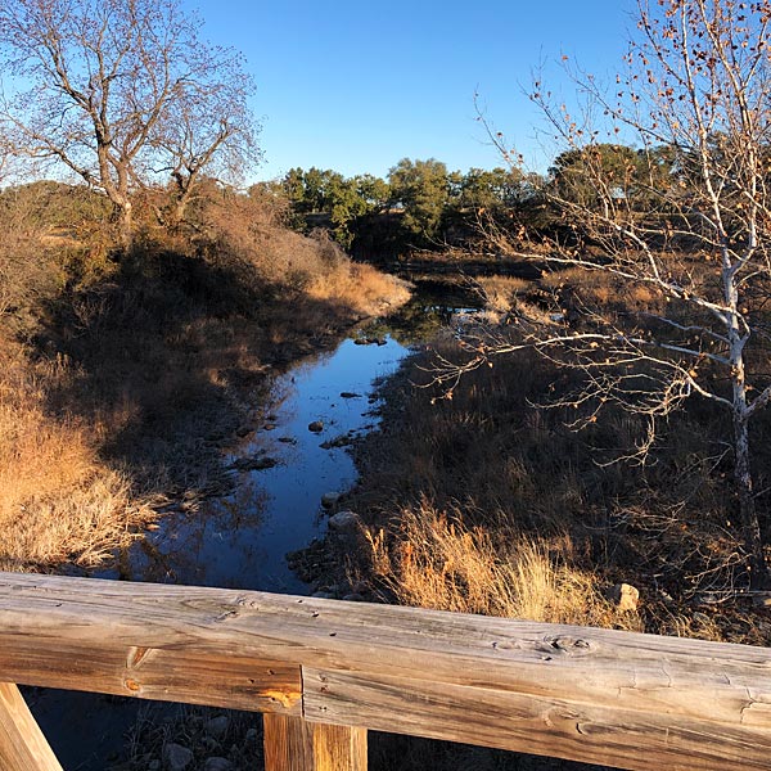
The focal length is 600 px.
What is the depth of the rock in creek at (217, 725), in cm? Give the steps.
Endpoints: (204, 726), (229, 726)
Actual span ~ 19.7 cm
Apparent span = 229 - 204 = 25 px
Depth = focal length * actual span / apparent span = 600 * 19.7 / 25 = 472.8 cm
